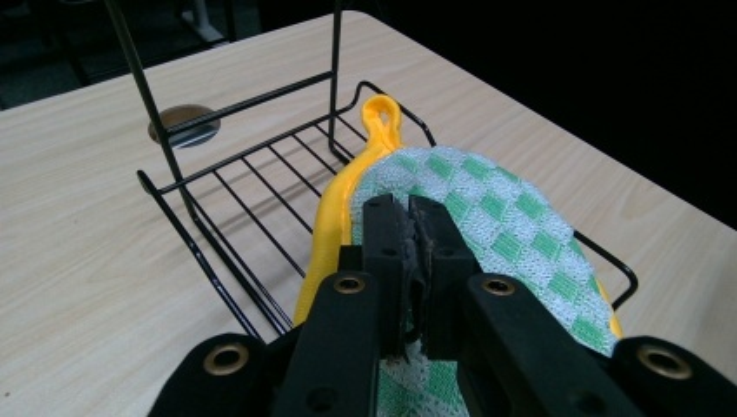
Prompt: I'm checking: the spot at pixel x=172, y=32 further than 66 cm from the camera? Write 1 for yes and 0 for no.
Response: 1

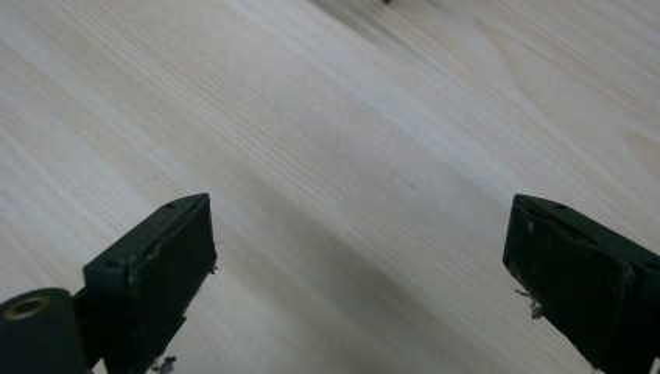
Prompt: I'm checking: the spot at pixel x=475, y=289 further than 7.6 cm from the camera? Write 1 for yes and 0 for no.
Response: 1

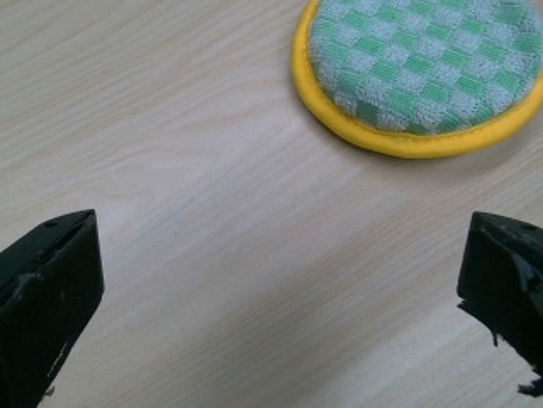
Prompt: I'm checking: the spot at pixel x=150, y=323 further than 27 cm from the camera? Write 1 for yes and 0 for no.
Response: 0

